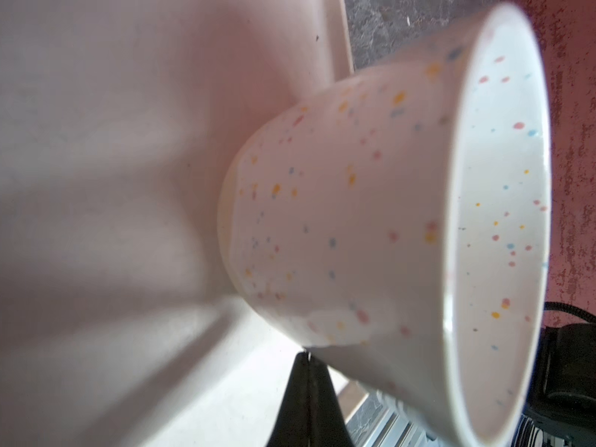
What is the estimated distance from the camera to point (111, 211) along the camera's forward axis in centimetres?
8.5

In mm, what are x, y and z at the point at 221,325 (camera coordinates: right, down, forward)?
(-33, 42, 111)

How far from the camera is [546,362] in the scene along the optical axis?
19.8cm

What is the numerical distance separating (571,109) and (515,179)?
0.447 meters

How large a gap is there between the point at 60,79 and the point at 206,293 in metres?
0.080

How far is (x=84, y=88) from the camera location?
0.259 feet

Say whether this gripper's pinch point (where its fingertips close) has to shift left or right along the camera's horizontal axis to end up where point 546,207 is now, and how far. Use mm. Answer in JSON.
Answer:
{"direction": "right", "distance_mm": 107}

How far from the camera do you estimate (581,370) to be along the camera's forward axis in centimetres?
18.3

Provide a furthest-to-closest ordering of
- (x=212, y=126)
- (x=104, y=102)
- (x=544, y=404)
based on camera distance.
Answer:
1. (x=544, y=404)
2. (x=212, y=126)
3. (x=104, y=102)

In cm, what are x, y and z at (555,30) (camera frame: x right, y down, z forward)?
(38.8, -27.2, 35.6)

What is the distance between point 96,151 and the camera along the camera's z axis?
8.2 centimetres

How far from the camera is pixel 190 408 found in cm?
10.5

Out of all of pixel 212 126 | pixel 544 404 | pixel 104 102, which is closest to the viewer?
pixel 104 102

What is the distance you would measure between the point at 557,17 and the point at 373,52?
0.414 metres

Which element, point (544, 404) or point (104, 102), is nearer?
point (104, 102)

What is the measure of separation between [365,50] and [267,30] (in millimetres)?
84

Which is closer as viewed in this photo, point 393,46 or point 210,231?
point 210,231

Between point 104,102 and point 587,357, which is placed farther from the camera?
point 587,357

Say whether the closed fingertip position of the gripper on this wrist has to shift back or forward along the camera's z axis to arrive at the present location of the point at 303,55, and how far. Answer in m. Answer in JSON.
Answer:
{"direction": "forward", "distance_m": 0.034}

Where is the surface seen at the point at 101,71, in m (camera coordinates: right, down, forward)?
(-0.061, -0.045, 0.081)

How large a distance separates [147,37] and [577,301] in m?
0.699

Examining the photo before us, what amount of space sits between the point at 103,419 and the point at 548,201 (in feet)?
0.630

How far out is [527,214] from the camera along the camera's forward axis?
0.109 m

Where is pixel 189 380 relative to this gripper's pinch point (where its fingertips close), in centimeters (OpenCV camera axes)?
(-4.8, 1.0, 0.9)

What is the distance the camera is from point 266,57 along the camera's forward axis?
0.117m

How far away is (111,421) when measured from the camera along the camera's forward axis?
89mm

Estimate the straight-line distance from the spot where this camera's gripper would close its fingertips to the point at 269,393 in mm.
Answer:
49
